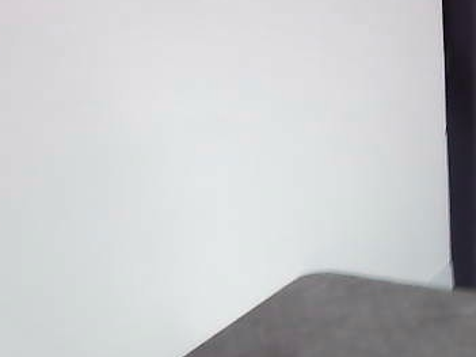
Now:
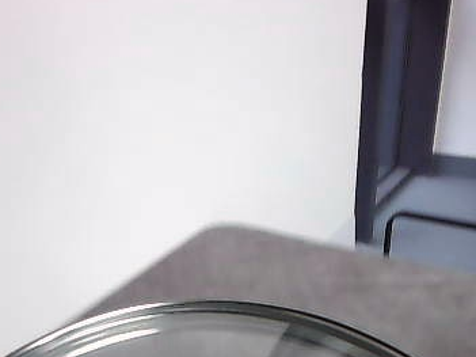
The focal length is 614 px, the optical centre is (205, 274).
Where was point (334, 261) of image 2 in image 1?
[419, 297]
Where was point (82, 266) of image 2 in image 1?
[195, 308]
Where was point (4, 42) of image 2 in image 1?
[135, 134]
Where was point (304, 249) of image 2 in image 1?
[391, 288]
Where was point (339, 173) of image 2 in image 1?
[430, 223]
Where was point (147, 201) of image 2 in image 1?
[247, 253]
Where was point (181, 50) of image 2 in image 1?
[271, 127]
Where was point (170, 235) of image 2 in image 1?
[269, 282]
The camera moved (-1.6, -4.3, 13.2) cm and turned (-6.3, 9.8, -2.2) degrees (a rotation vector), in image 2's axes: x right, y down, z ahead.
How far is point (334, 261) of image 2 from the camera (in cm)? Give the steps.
Same point in image 1: (419, 297)
Lens distortion: small
Without the rotation = (419, 297) rotated by (6.3, -9.8, 2.2) degrees = (307, 236)
Shift in x = 307 - 334 = -27 px
Pixels from centre = 307 - 205 = 102 px
Depth = (focal length * move right - pixels from centre * move ahead) / shift = (614 * (-1.6) - 102 * 13.2) / (-27) = (-982.4 - 1346.4) / (-27) = -2328.8 / (-27) = 86.3 cm
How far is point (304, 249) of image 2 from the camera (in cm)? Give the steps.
Same point in image 1: (391, 288)
Lens distortion: small
Without the rotation = (391, 288) rotated by (6.3, -9.8, 2.2) degrees = (282, 226)
Shift in y = 226 - 249 = -23 px
Pixels from centre = 226 - 274 = -48 px
Depth = (focal length * move down - pixels from centre * move ahead) / shift = (614 * (-4.3) - (-48) * 13.2) / (-23) = (-2640.2 - (-633.6)) / (-23) = -2006.6 / (-23) = 87.2 cm
